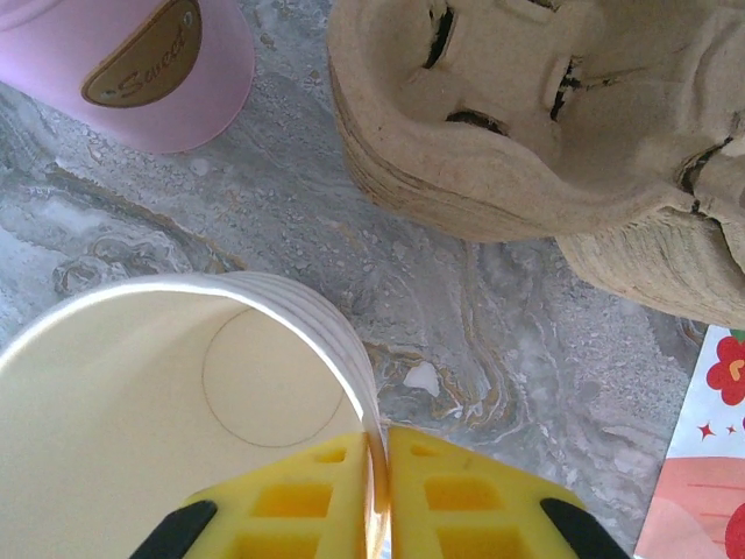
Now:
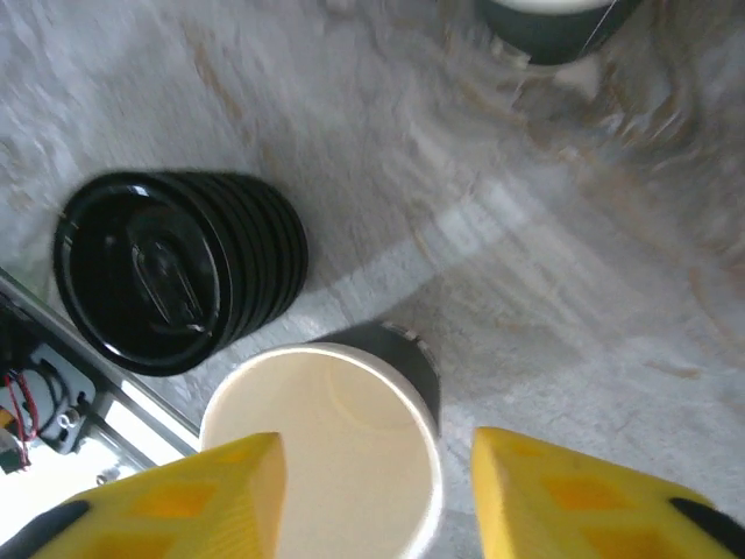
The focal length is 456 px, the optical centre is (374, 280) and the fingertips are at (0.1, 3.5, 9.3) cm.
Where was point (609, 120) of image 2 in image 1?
[452, 412]
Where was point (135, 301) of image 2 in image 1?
out of view
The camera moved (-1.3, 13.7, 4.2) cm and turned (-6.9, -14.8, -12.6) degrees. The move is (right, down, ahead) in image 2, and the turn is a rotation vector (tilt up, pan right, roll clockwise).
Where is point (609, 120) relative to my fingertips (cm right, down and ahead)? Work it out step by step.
In image 1: (452, 412)
Lens distortion: small
With the camera's turn undone = (452, 412) rotated by (6.9, 14.8, 12.6) degrees = (549, 389)
Disparity in y = 389 − 120 = 269 px
Pixels from centre = 389 − 280 = 109 px
Depth = (focal length × move down − pixels from centre × move ahead) / disparity = (456 × 13.7 − 109 × 4.2) / 269 = (6247.2 − 457.8) / 269 = 5789.4 / 269 = 21.5 cm
Right of the camera = (x − centre x) × depth / focal length = (609 − 374) × 21.5 / 456 = 11.1 cm
Down from the camera = (y − centre y) × depth / focal length = (120 − 280) × 21.5 / 456 = -7.5 cm
Offset = (right, down, depth) − fingertips = (11.1, -7.5, 21.5) − (0.1, 3.5, 9.3) = (11.0, -11.0, 12.2) cm
Would the fingertips close on that exact spot? no
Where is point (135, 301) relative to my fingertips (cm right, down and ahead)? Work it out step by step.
In image 1: out of view, so can't triangulate
Depth ≈ 21.9 cm
Right of the camera = (x − centre x) × depth / focal length = (135 − 374) × 21.9 / 456 = -11.5 cm
Down from the camera = (y − centre y) × depth / focal length = (301 − 280) × 21.9 / 456 = 1.0 cm
Offset = (right, down, depth) − fingertips = (-11.5, 1.0, 21.9) − (0.1, 3.5, 9.3) = (-11.6, -2.5, 12.6) cm
Would the fingertips close on that exact spot? no
